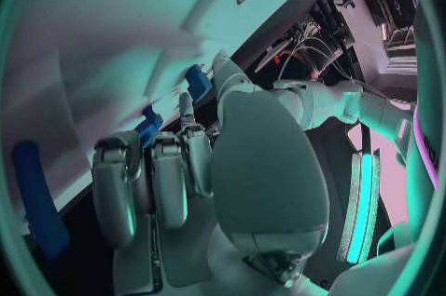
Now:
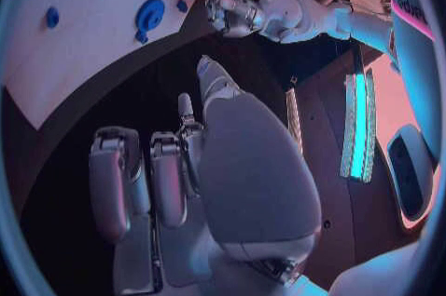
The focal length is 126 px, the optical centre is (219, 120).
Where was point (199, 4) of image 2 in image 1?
hidden
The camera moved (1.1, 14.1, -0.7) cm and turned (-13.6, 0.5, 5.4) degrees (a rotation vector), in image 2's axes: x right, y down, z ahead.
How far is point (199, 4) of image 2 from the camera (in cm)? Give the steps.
Same point in image 1: hidden, so can't triangulate
Estimated depth ≈ 31.3 cm
